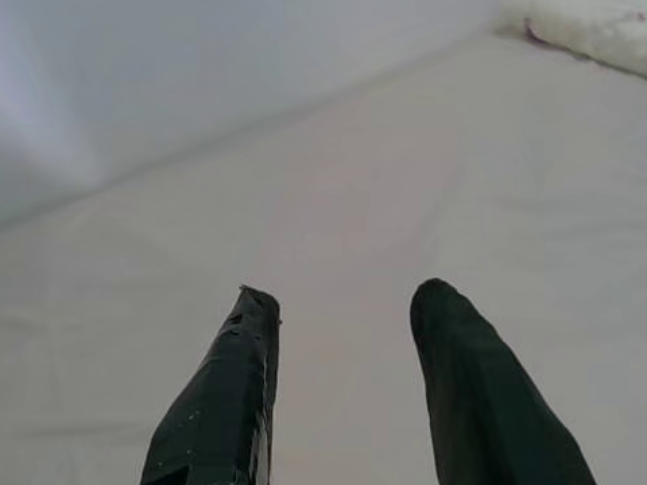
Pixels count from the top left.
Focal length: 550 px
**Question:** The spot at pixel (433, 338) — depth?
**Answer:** 3.6 inches

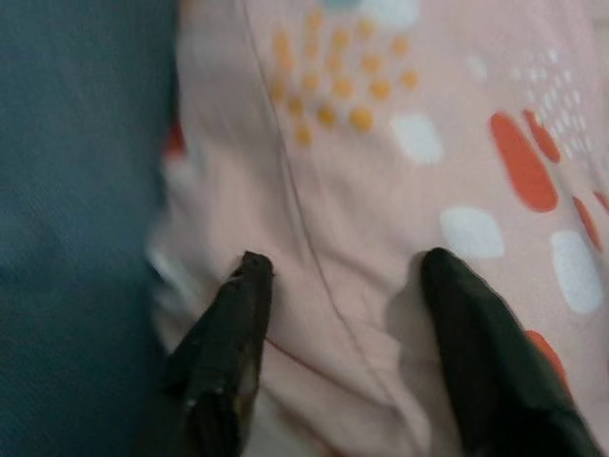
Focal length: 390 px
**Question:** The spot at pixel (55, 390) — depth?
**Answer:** 4.0 inches

